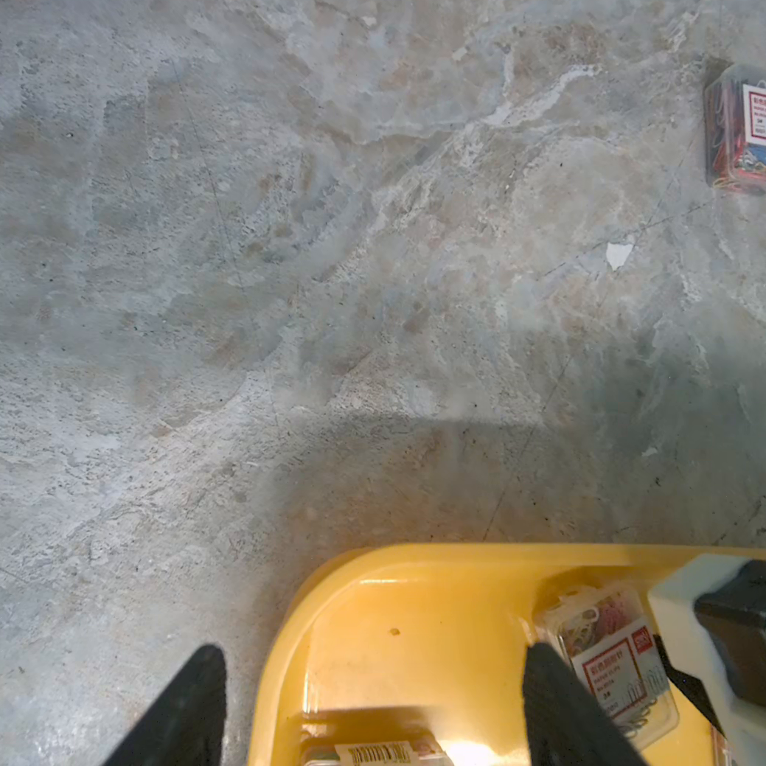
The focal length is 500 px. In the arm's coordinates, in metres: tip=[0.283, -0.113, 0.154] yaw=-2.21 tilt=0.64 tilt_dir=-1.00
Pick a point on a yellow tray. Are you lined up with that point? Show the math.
Yellow tray: at (404, 641)
Spot straight below the gripper: (296, 535)
Gap right in the picture ≈ 0.051 m
Gap up in the picture ≈ -0.047 m
Picture right, in the arm's axes = (cos(yaw), sin(yaw)) = (cos(-2.21), sin(-2.21)) = (-0.597, -0.803)
Picture up, in the arm's axes = (-sin(yaw), cos(yaw)) = (0.803, -0.597)
Move = gap right * picture right + gap up * picture up = 0.051 * (-0.597, -0.803) + (-0.047) * (0.803, -0.597) = (-0.068, -0.013) m
Goal = tip + move = (0.283, -0.113) + (-0.068, -0.013) = (0.215, -0.126) m
Length of the move = sqrt((-0.068)^2 + (-0.013)^2) = 0.069 m
Lined up (within 0.02 m)? 0.069 >= 0.02, so no
